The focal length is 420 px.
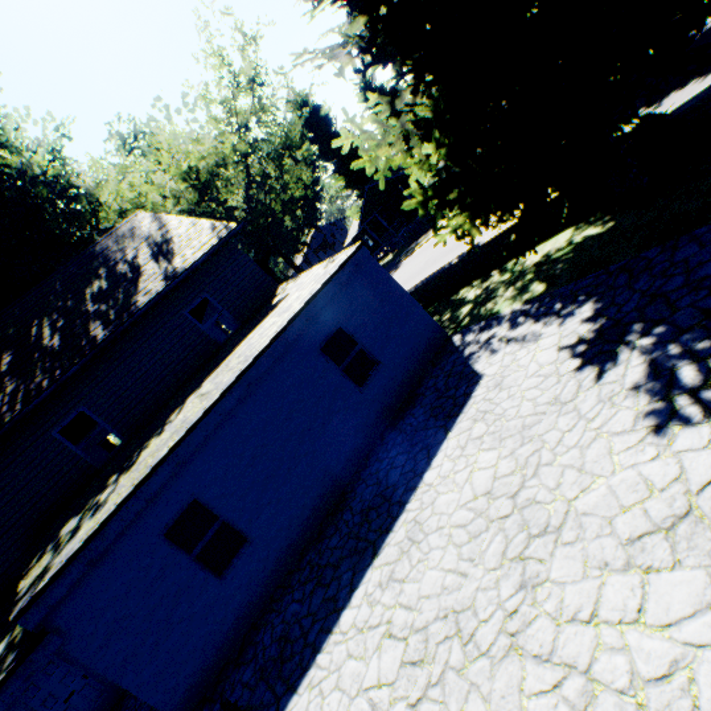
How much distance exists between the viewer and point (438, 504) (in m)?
6.32

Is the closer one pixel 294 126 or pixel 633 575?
pixel 633 575

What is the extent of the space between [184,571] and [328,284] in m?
6.89

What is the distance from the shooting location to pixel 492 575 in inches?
180

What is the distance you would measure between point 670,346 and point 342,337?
22.9ft

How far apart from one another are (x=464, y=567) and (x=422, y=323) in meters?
7.41

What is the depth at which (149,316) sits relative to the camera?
1335 cm

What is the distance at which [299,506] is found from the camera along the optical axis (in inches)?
355

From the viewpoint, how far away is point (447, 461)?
699cm

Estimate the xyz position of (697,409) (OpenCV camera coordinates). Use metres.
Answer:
(3.39, 0.54, 4.17)

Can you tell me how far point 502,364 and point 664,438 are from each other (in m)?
3.89

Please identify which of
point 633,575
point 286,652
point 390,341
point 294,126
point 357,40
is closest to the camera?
point 633,575

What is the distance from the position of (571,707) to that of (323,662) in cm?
364

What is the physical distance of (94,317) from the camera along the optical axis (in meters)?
13.5

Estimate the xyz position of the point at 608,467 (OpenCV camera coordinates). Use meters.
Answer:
(2.70, 1.20, 4.46)

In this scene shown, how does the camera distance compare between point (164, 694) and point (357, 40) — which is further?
point (357, 40)

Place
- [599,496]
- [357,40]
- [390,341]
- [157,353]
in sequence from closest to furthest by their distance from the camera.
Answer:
[599,496] < [357,40] < [390,341] < [157,353]

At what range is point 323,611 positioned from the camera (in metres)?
6.57

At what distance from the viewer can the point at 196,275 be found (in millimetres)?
14255

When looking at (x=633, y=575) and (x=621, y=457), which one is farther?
(x=621, y=457)

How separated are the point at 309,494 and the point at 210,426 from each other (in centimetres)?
260

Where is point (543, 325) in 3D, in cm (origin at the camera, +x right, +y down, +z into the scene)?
(351, -55, 789)

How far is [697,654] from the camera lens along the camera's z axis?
110 inches
